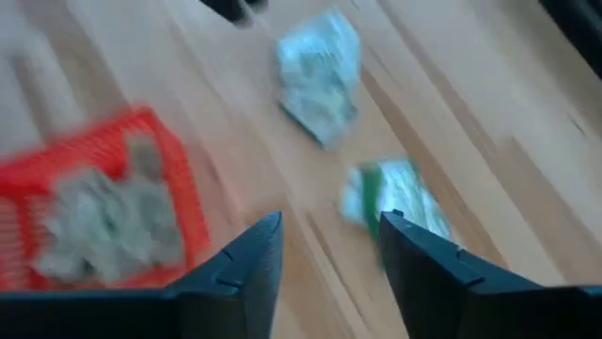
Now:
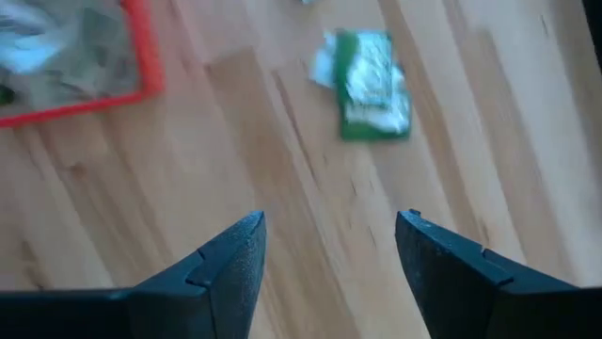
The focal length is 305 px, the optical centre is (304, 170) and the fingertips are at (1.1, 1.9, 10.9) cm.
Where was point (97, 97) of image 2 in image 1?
[152, 265]
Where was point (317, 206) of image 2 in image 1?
out of view
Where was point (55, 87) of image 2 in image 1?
[121, 263]
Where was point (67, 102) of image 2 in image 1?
[129, 272]
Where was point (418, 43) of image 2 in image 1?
[444, 168]
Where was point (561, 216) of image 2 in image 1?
out of view
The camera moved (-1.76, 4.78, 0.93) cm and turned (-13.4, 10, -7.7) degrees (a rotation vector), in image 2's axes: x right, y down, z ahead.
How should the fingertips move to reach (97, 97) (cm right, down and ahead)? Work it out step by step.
Same point in image 1: (152, 265)
Lens distortion: small
Corrected for the turn = (152, 265) rotated by (13.4, -10, 7.7) degrees = (78, 171)
Parallax in y = 171 - 97 = 74 px
Pixels from centre = 171 - 170 = 1 px
Depth = (focal length * move down - pixels from centre * move ahead) / parallax = (305 * 4.78 - 1 * 0.93) / 74 = (1457.9 - 0.93) / 74 = 1456.97 / 74 = 19.7 cm
Right of the camera: about -13.6 cm
Down from the camera: about -4.8 cm
From the fingertips = (right, down, depth) - fingertips = (-13.6, -4.8, 19.7) - (1.1, 1.9, 10.9) = (-14.7, -6.7, 8.8) cm
Between the fingers? no
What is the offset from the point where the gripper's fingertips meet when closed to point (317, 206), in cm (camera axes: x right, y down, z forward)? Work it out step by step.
Same point in image 1: out of view, so can't triangulate
Depth by eye: about 23.4 cm
Right of the camera = (x - centre x) * depth / focal length = (317 - 304) * 23.4 / 305 = 1.0 cm
Down from the camera = (y - centre y) * depth / focal length = (206 - 170) * 23.4 / 305 = 2.8 cm
From the fingertips = (right, down, depth) - fingertips = (1.0, 2.8, 23.4) - (1.1, 1.9, 10.9) = (-0.1, 0.9, 12.5) cm
Between the fingers? no
